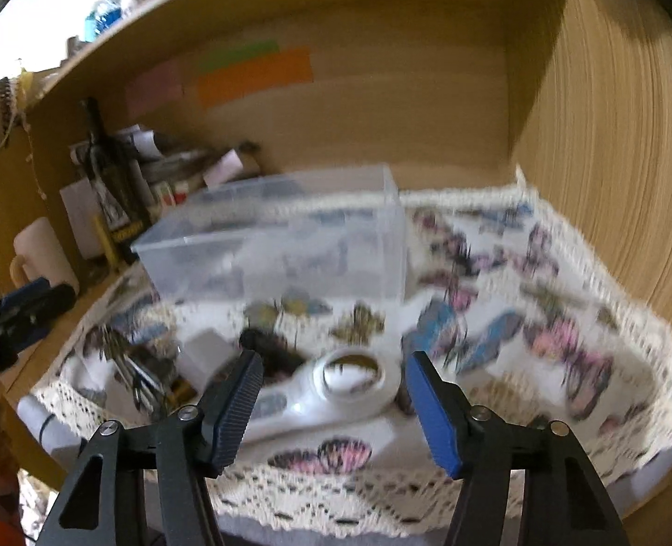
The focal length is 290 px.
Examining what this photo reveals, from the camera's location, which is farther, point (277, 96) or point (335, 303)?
point (277, 96)

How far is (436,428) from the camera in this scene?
7.2 cm

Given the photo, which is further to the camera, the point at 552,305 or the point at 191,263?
the point at 191,263

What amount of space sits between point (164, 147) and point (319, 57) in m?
0.288

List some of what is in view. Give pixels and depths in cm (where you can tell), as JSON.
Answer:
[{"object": "clear plastic box", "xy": [283, 238]}, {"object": "butterfly-print cloth", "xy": [525, 281], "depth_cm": 22.4}, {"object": "small grey block", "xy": [204, 355], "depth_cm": 15.8}, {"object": "white magnifier", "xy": [340, 384], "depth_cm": 13.7}]

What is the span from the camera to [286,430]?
0.144 metres

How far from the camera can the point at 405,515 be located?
0.307 ft

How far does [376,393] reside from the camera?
0.136m

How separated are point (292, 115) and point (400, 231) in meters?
0.335

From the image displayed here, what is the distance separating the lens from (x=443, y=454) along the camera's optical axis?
63 mm

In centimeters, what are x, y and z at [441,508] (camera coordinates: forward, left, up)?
(9.3, -4.9, -10.7)

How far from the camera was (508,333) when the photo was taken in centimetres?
18.0

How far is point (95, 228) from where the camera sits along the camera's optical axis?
0.368 metres

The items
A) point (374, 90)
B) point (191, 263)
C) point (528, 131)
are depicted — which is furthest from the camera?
point (374, 90)

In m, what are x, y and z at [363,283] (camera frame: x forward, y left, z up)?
(0.232, -0.022, -0.009)

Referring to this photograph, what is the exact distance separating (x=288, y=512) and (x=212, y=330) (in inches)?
4.93

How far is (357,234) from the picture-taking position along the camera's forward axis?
0.206 metres
